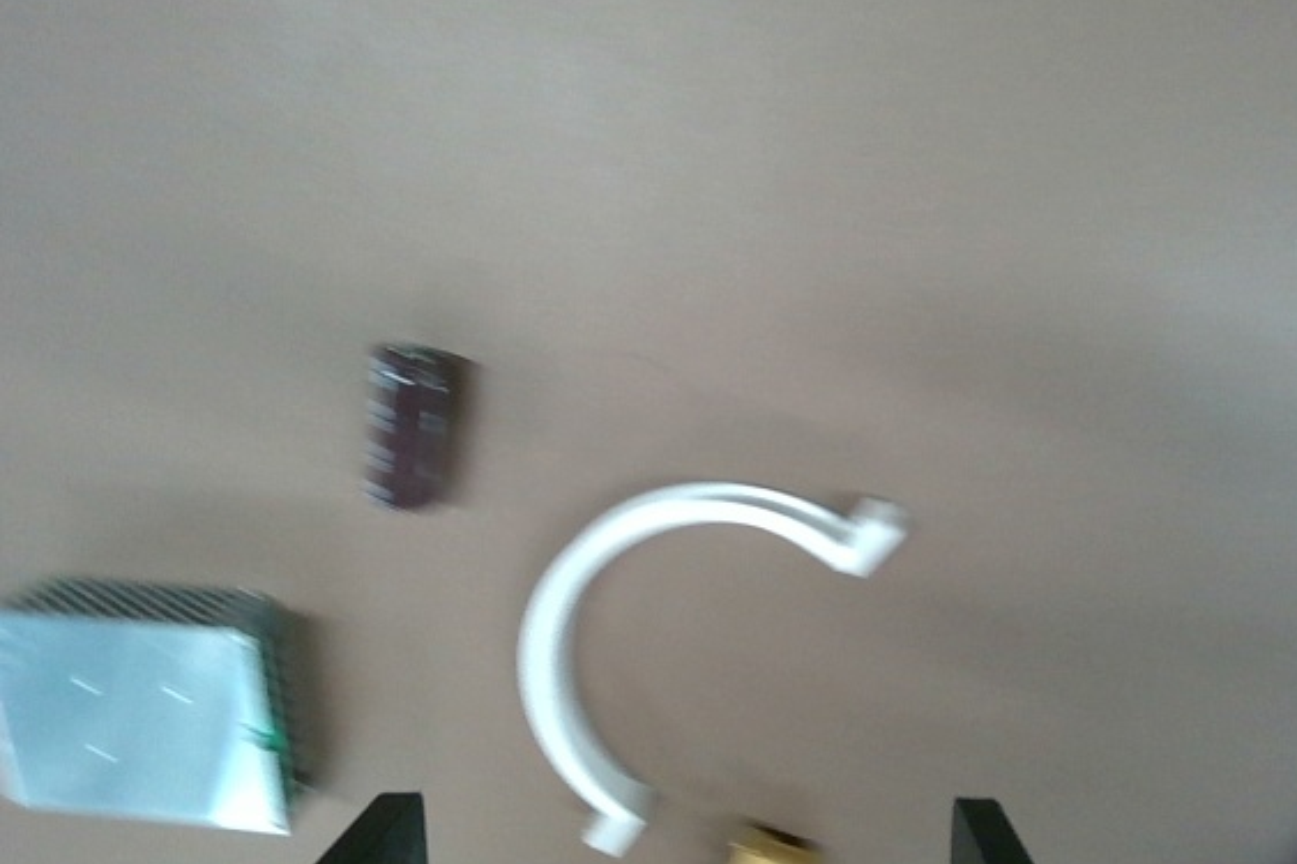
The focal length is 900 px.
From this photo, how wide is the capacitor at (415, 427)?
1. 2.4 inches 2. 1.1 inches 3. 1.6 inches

3.

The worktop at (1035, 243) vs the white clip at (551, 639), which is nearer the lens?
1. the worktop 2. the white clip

1.

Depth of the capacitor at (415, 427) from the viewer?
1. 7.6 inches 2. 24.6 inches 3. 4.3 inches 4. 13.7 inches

4.

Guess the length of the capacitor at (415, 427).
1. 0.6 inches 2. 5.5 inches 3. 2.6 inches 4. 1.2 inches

3.

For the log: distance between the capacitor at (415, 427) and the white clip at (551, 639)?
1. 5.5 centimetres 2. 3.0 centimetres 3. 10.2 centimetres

3.

